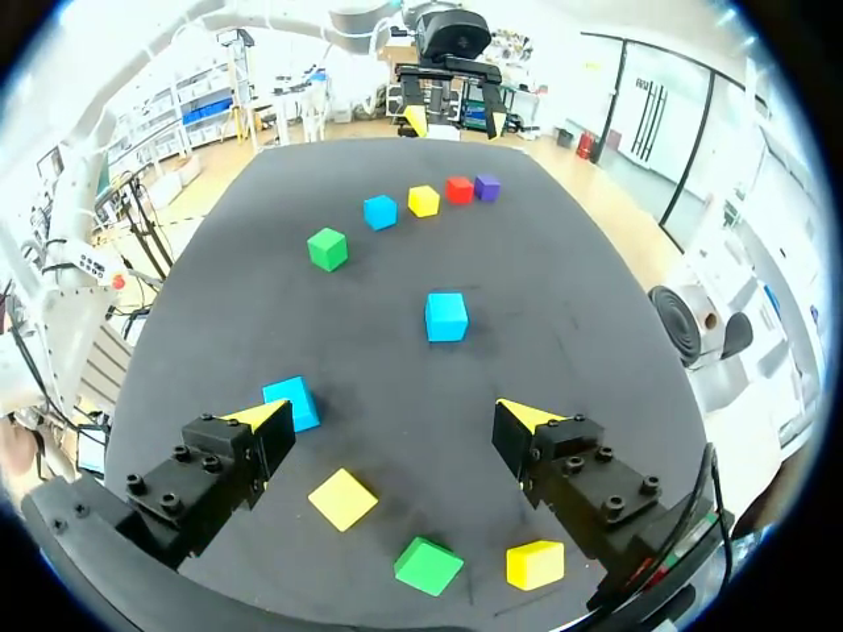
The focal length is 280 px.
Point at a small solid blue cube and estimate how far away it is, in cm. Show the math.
Pixel: (445, 315)
Edge pixels: (447, 292), (447, 341)
Size in the image = 341 - 292 = 49 px
True size ~ 4.1 cm
Depth = focal length * true size / size in the image = 280 * 4.1 / 49 = 23.4 cm
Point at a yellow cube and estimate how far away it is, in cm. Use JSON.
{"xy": [344, 500], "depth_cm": 13.0}
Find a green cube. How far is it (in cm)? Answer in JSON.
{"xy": [329, 249], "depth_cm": 26.9}
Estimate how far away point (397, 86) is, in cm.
279.6
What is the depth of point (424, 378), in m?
0.218
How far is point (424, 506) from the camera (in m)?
0.154
